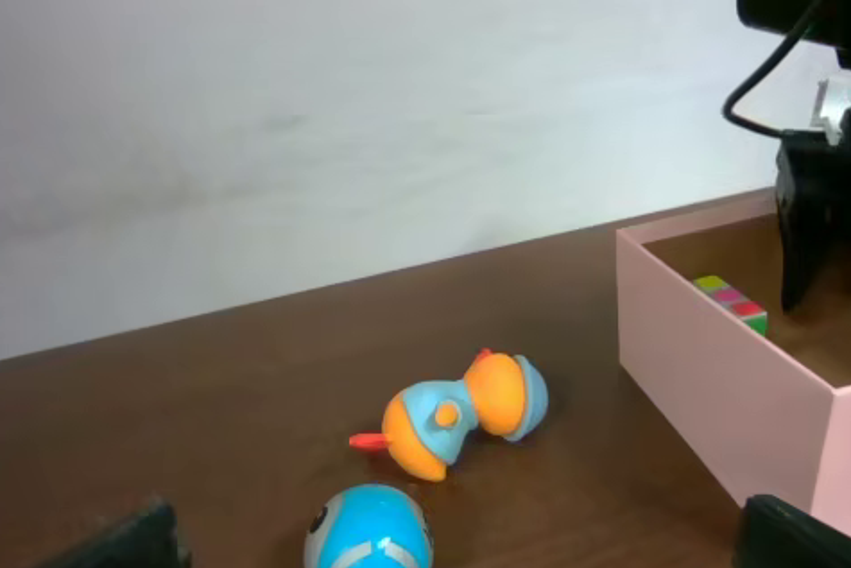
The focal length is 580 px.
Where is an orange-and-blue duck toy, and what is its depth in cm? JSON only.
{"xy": [493, 402], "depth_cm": 34.6}
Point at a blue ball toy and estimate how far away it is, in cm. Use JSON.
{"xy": [369, 540], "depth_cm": 25.0}
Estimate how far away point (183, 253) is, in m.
0.58
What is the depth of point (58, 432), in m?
0.46
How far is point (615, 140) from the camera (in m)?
0.61
